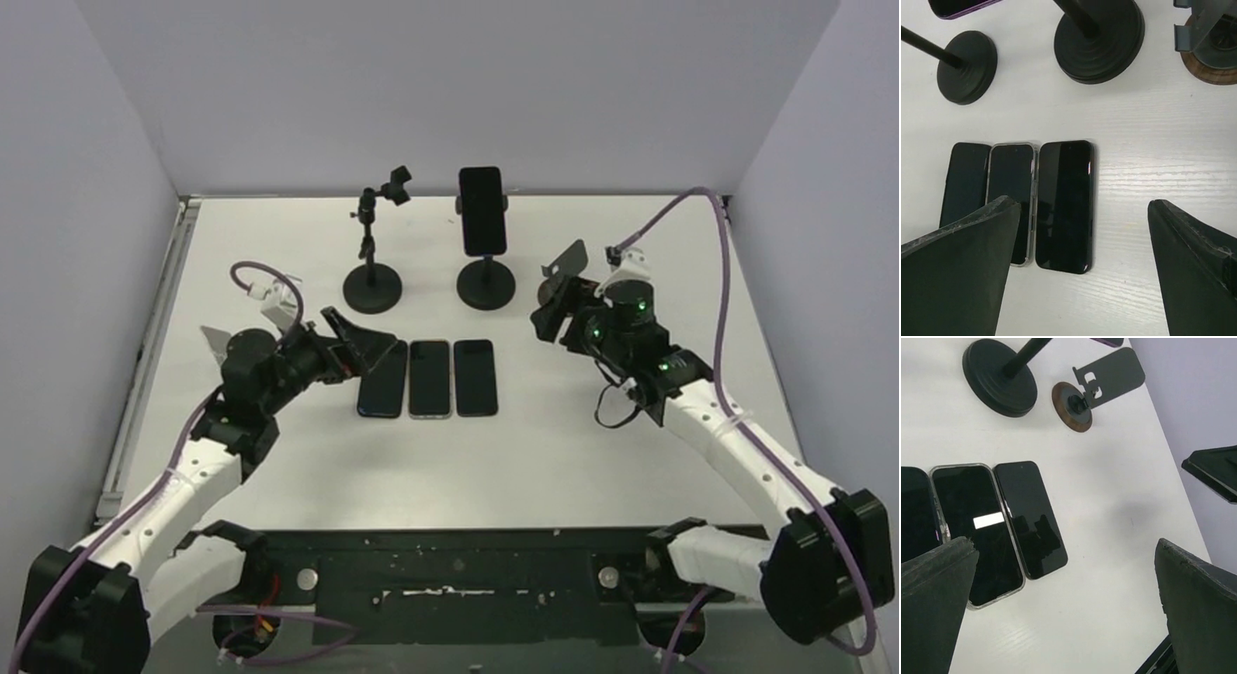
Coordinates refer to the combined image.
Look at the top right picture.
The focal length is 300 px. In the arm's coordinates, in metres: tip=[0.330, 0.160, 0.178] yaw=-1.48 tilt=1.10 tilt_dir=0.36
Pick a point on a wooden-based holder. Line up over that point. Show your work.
Wooden-based holder: at (1230, 35)
Where the gripper would land: (1163, 210)
Offset right in the picture ≈ 0.072 m
Offset up in the picture ≈ 0.161 m
Picture right, in the arm's axes = (cos(yaw), sin(yaw)) = (cos(-1.48), sin(-1.48)) = (0.091, -0.996)
Picture up, in the arm's axes = (-sin(yaw), cos(yaw)) = (0.996, 0.091)
Move = offset right × picture right + offset up × picture up = 0.072 × (0.091, -0.996) + 0.161 × (0.996, 0.091) = (0.167, -0.057) m
Goal = tip + move = (0.330, 0.160) + (0.167, -0.057) = (0.497, 0.103) m
Length of the move = √(0.167² + (-0.057)²) = 0.176 m
Lined up to begin with (within 0.02 m)? 0.176 ≥ 0.02, so no
